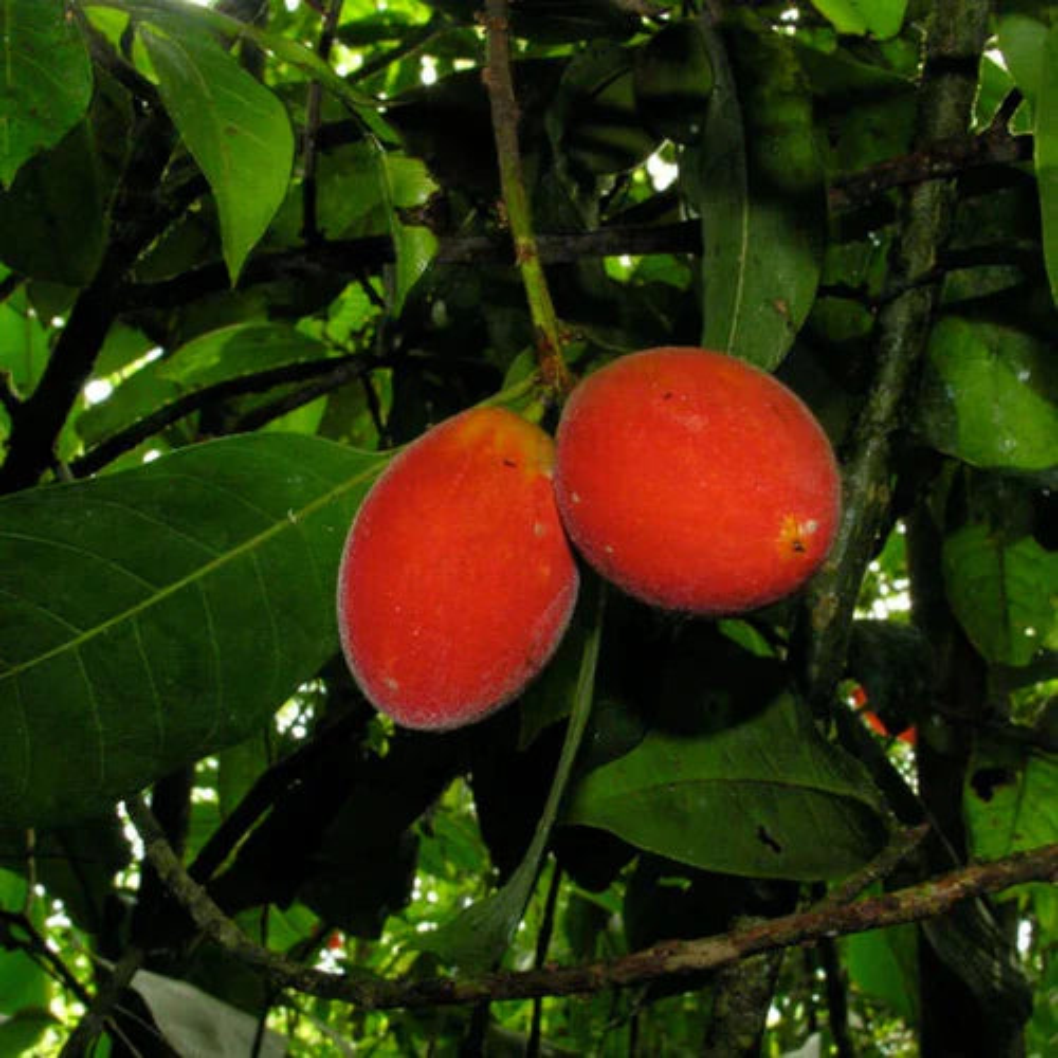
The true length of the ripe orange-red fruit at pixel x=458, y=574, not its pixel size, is 0.060 meters.
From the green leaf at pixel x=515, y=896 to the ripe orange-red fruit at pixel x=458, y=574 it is 0.066 meters.
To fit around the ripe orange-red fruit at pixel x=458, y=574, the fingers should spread 0.042 meters.
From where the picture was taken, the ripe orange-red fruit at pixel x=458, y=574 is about 0.354 meters away.
